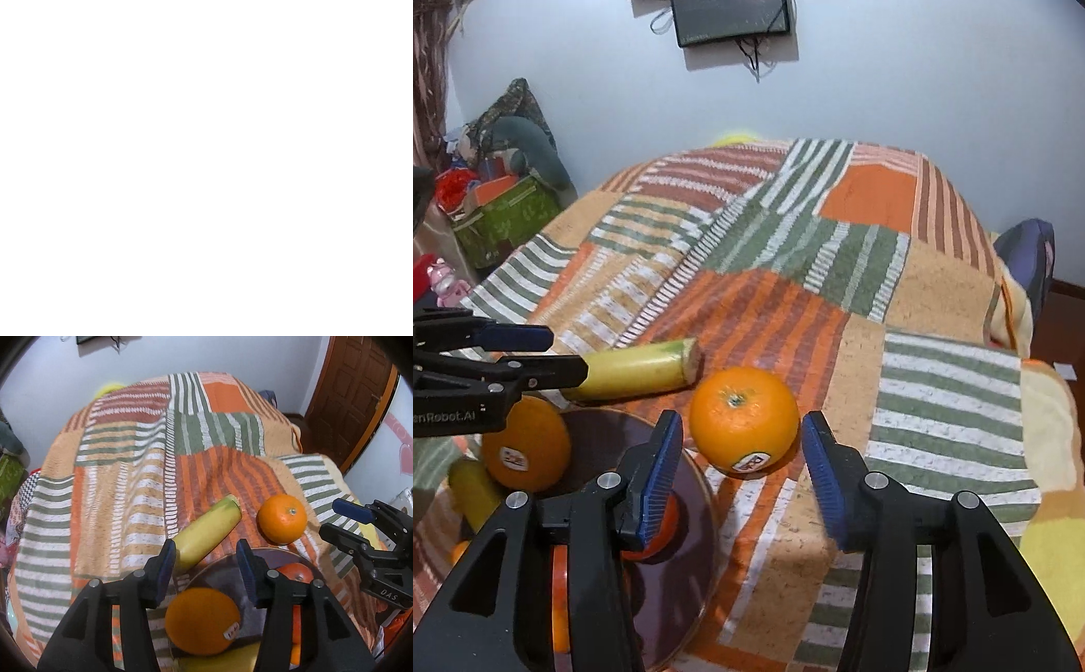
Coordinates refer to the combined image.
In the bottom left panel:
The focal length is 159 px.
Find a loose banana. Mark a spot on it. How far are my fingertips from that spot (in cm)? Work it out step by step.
Where the fingertips would meet: pixel (206, 543), depth ≈ 13.1 cm
Loose banana: pixel (206, 532), depth ≈ 16.5 cm
Ahead = object depth - fingertip depth = 16.5 - 13.1 = 3.4 cm
Right of the fingertips ≈ 0.0 cm
Down from the fingertips ≈ -0.3 cm
Distance = √(ahead² + right² + down²) = √(3.4² + 0.0² + (-0.3)²) = 3.4 cm
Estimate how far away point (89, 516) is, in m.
0.17
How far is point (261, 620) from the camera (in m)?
0.13
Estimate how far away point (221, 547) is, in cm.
18.2
